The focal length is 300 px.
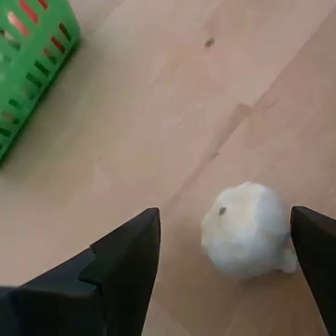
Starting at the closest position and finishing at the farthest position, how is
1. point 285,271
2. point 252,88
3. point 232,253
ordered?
point 232,253 → point 285,271 → point 252,88

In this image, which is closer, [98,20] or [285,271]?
[285,271]

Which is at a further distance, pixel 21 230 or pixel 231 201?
pixel 21 230

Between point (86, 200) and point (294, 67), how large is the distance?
116 mm

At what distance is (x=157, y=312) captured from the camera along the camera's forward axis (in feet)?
0.42

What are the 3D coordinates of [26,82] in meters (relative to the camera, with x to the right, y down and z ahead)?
(-0.065, -0.040, 0.147)

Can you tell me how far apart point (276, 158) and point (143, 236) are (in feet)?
0.25

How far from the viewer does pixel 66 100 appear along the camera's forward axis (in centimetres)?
16.0

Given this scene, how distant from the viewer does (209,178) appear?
13.5cm

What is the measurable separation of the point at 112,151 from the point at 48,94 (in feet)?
0.16

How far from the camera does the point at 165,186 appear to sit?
13.9cm

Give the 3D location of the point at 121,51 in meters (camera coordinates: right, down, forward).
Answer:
(-0.023, -0.060, 0.159)

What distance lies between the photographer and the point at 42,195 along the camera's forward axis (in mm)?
151

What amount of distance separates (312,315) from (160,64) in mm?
132

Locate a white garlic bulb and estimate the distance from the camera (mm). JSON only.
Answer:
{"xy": [246, 229], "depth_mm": 97}

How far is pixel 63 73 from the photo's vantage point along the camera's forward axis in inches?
6.45

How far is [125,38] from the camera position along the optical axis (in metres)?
0.16

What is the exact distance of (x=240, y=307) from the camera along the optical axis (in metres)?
0.12
